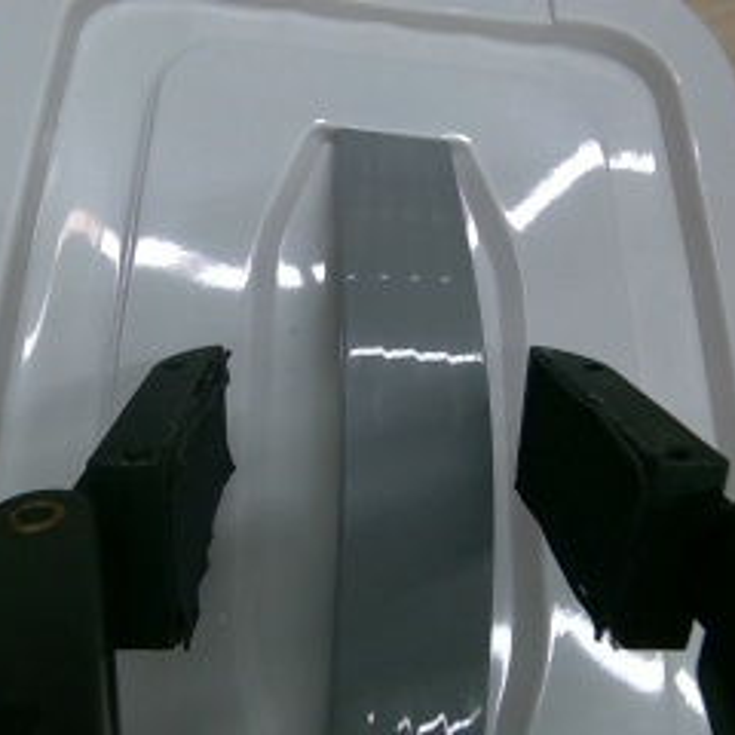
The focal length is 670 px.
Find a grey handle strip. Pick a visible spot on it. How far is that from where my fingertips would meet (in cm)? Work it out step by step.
Where the fingertips would meet: pixel (378, 412), depth ≈ 11.4 cm
Grey handle strip: pixel (414, 592), depth ≈ 10.7 cm
Forward = object depth - fingertip depth = 10.7 - 11.4 = -0.7 cm
Right of the fingertips ≈ 0.5 cm
Down from the fingertips ≈ 2.9 cm
Distance = sqrt(forward^2 + right^2 + down^2) = sqrt((-0.7)^2 + 0.5^2 + 2.9^2) = 3.0 cm
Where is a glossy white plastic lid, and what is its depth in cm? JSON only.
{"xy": [130, 240], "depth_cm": 13.7}
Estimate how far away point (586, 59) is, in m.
0.168
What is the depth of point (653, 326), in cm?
15.1
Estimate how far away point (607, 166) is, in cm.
16.0
